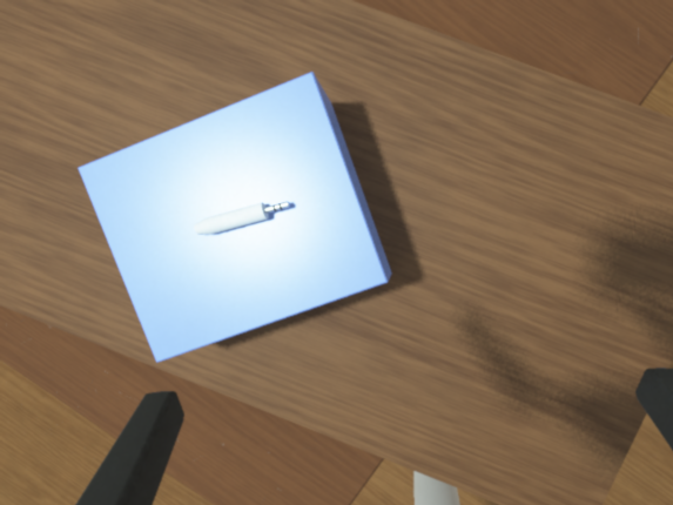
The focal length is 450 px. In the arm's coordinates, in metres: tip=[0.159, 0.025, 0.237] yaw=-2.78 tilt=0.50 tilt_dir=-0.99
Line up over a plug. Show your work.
Plug: at (236, 217)
Where the gripper would land: (411, 284)
Offset right in the picture ≈ -0.093 m
Offset up in the picture ≈ 0.046 m
Picture right, in the arm's axes = (cos(yaw), sin(yaw)) = (cos(-2.78), sin(-2.78)) = (-0.935, -0.354)
Picture up, in the arm's axes = (-sin(yaw), cos(yaw)) = (0.354, -0.935)
Move = offset right * picture right + offset up * picture up = -0.093 * (-0.935, -0.354) + 0.046 * (0.354, -0.935) = (0.103, -0.010) m
Target = tip + move = (0.159, 0.025) + (0.103, -0.010) = (0.262, 0.015) m
Distance to move = sqrt(0.103^2 + (-0.010)^2) = 0.103 m
Already lined up (within 0.02 m)? 0.103 >= 0.02, so no
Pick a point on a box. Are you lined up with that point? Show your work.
Box: at (250, 258)
Where the gripper would land: (411, 284)
Offset right in the picture ≈ -0.091 m
Offset up in the picture ≈ 0.024 m
Picture right, in the arm's axes = (cos(yaw), sin(yaw)) = (cos(-2.78), sin(-2.78)) = (-0.935, -0.354)
Picture up, in the arm's axes = (-sin(yaw), cos(yaw)) = (0.354, -0.935)
Move = offset right * picture right + offset up * picture up = -0.091 * (-0.935, -0.354) + 0.024 * (0.354, -0.935) = (0.094, 0.010) m
Target = tip + move = (0.159, 0.025) + (0.094, 0.010) = (0.253, 0.035) m
Distance to move = sqrt(0.094^2 + 0.010^2) = 0.095 m
Lined up (within 0.02 m)? 0.095 >= 0.02, so no
